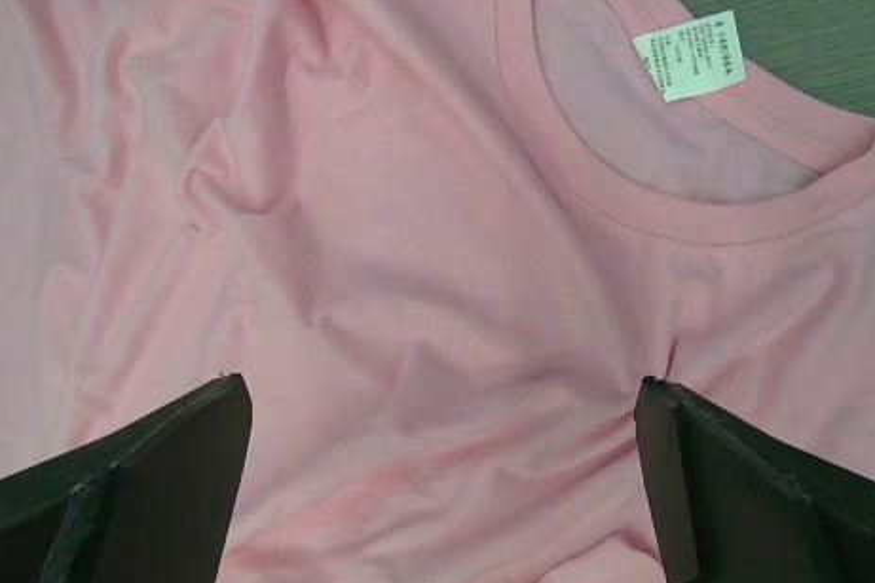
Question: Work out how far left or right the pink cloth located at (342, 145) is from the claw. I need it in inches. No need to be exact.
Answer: Roughly 2 in left for the pink cloth located at (342, 145).

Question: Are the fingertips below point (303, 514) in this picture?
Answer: No.

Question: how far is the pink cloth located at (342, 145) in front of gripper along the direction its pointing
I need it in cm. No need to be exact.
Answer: Estimated 21 cm.

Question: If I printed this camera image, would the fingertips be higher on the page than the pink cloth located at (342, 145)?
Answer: No.

